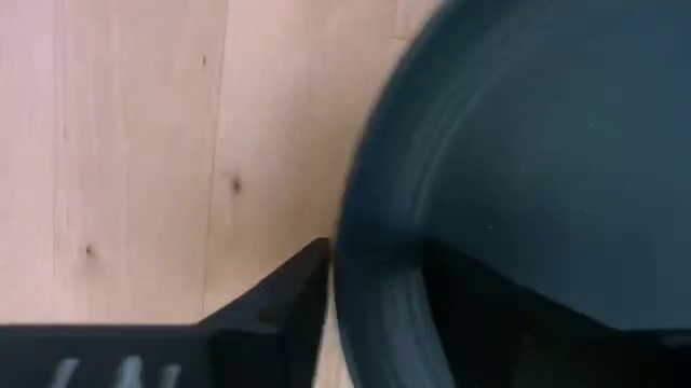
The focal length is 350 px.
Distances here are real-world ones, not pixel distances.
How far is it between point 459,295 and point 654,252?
72 millimetres

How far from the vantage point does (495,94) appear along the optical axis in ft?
0.324

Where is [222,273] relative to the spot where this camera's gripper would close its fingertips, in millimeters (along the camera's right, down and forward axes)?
(-50, 5, 0)

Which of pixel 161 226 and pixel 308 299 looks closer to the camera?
pixel 308 299

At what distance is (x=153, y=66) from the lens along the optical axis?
100 millimetres

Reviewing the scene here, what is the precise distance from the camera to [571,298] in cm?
10.8

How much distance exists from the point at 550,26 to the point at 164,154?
0.116 m

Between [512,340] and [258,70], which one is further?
[258,70]

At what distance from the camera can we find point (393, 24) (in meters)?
0.099

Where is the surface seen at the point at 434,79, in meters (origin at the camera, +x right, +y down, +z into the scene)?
(0.024, -0.033, 0.098)

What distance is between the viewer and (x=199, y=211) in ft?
0.350

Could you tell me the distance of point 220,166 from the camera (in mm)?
105

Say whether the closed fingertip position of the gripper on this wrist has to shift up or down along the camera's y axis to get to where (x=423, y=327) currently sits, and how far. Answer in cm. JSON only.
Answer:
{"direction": "down", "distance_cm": 2.1}

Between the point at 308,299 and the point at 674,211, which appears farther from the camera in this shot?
the point at 674,211

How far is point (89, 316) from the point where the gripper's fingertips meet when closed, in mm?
96

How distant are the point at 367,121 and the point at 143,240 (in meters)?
0.078

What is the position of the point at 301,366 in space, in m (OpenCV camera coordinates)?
(-0.009, 0.033, 0.068)

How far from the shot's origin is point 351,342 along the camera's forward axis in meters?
0.108

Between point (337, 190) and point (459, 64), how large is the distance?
0.164 feet

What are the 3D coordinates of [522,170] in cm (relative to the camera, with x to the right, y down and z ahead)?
(5.1, -0.8, 10.2)

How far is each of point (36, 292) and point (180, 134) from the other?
7.0cm

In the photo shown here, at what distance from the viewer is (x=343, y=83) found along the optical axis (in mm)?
101

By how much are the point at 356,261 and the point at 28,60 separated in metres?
0.110

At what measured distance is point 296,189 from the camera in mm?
106

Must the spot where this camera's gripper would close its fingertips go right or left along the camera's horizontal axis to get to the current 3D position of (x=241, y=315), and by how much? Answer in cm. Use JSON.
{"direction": "left", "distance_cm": 2.8}
